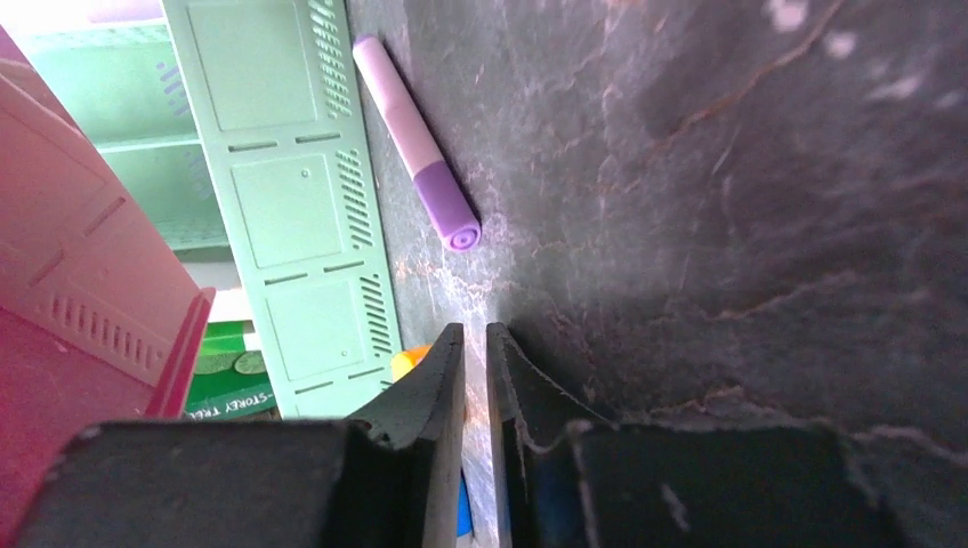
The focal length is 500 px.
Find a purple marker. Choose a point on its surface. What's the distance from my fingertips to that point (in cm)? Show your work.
Where the fingertips would meet: at (476, 331), depth ~ 15.0 cm
Purple marker: at (417, 171), depth ~ 16.2 cm
Ahead = object depth - fingertip depth = 16.2 - 15.0 = 1.2 cm
Right of the fingertips ~ -1.9 cm
Down from the fingertips ~ -5.1 cm
Distance = sqrt(ahead**2 + right**2 + down**2) = sqrt(1.2**2 + (-1.9)**2 + (-5.1)**2) = 5.6 cm
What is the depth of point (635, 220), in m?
0.080
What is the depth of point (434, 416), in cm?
8.1
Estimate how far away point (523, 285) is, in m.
0.129
